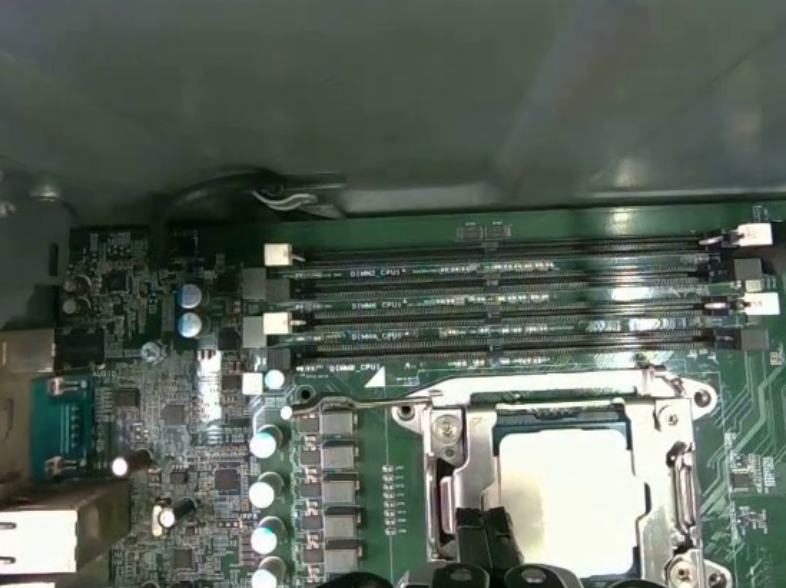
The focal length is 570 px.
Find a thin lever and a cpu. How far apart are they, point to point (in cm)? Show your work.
Thin lever: at (368, 404), depth ≈ 18.1 cm
Cpu: at (573, 497), depth ≈ 17.0 cm
Difference across the image ≈ 6.7 cm
Depth difference = 18.1 - 17.0 = 1.1 cm
Distance = sqrt(difference across the image^2 + depth difference^2) = sqrt(6.7^2 + 1.1^2) = 6.8 cm
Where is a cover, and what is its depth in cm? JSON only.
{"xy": [447, 447], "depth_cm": 17.4}
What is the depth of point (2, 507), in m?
0.155
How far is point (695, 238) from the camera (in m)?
0.180
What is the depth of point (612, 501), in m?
0.170
